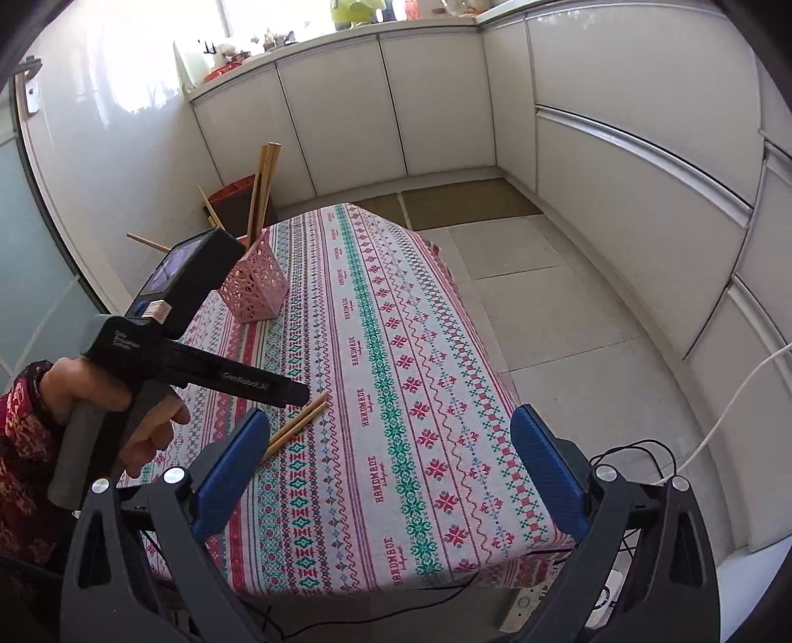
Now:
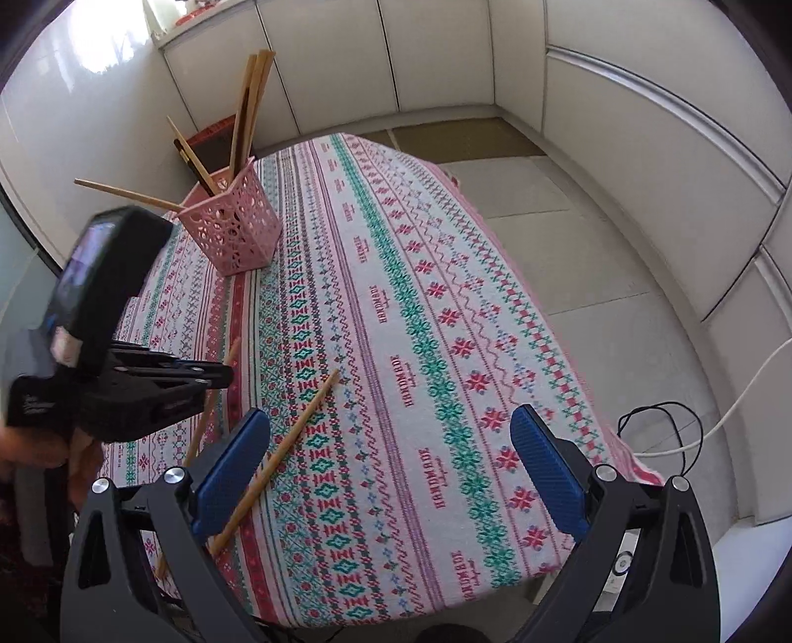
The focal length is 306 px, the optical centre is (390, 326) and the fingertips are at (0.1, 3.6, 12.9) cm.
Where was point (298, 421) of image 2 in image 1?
[285, 433]
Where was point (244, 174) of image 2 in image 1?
[259, 243]
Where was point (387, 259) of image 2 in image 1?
[365, 317]
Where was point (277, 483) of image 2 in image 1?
[263, 477]
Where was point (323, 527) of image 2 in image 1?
[292, 510]
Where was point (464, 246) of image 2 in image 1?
[426, 306]
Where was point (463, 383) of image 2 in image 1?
[407, 411]
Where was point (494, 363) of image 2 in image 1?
[434, 397]
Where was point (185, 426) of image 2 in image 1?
[200, 427]
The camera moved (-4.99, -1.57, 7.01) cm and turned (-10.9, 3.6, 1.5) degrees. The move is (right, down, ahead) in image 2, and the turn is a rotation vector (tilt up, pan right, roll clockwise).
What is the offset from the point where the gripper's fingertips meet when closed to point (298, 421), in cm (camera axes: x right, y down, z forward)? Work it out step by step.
In image 1: (285, 433)
Lens distortion: too large to triangulate
Estimated depth ≈ 20.5 cm
Right of the camera ≈ -6.6 cm
Down from the camera ≈ 6.8 cm
From the fingertips = (right, down, depth) - fingertips = (-6.6, 6.8, 20.5) - (0.1, 3.6, 12.9) = (-6.7, 3.2, 7.6) cm
Between the fingers? no
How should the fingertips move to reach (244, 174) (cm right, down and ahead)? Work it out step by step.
In image 1: (259, 243)
Lens distortion: too large to triangulate
Estimated depth ≈ 24.8 cm
Right of the camera ≈ -14.3 cm
Down from the camera ≈ -14.9 cm
From the fingertips = (right, down, depth) - fingertips = (-14.3, -14.9, 24.8) - (0.1, 3.6, 12.9) = (-14.4, -18.5, 11.9) cm
Between the fingers? no
